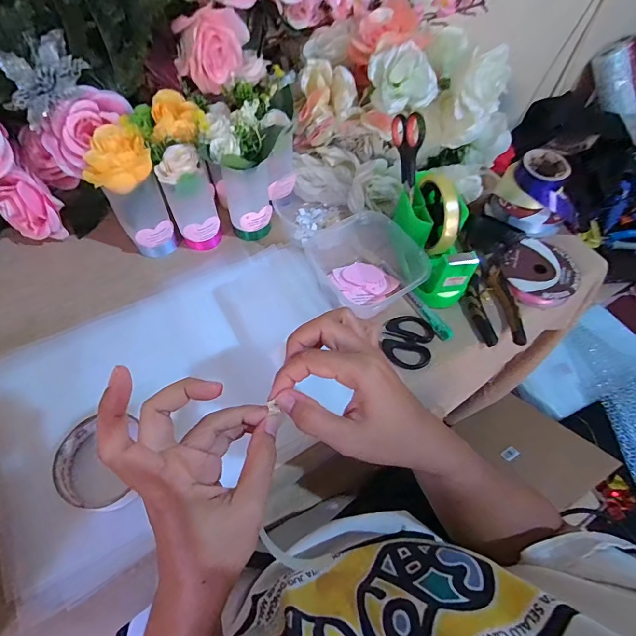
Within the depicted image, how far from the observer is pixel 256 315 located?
0.451 metres

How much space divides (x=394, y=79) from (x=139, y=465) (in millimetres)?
501

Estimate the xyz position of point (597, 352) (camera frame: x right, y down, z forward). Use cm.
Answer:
(71.8, 8.8, 99.3)

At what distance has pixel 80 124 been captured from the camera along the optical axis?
39.3 centimetres

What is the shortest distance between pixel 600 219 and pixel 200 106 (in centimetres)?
83.0

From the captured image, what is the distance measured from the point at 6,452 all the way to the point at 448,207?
0.498 m

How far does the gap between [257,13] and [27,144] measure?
34.2cm

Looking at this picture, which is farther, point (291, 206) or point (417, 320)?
point (291, 206)

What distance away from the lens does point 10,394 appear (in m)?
0.382

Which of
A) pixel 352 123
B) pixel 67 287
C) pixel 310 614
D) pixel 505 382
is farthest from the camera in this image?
pixel 505 382

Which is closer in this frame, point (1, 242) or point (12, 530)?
point (12, 530)

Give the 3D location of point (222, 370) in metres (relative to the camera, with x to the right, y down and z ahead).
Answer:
(-0.103, 0.056, 0.413)

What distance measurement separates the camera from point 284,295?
46.3cm

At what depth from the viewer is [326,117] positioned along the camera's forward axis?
0.508 meters

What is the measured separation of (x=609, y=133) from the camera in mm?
786

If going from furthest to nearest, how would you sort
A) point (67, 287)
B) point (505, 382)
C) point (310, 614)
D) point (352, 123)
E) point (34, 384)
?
1. point (505, 382)
2. point (352, 123)
3. point (67, 287)
4. point (34, 384)
5. point (310, 614)

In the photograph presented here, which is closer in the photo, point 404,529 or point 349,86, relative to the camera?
point 404,529

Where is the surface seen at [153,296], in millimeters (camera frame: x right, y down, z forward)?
(-197, -26, 460)

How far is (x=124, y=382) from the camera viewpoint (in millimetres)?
199

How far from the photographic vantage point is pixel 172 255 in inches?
19.62

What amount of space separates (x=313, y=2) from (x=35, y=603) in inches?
26.80

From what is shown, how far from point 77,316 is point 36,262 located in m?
0.101

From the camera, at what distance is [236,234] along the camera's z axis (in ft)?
1.685
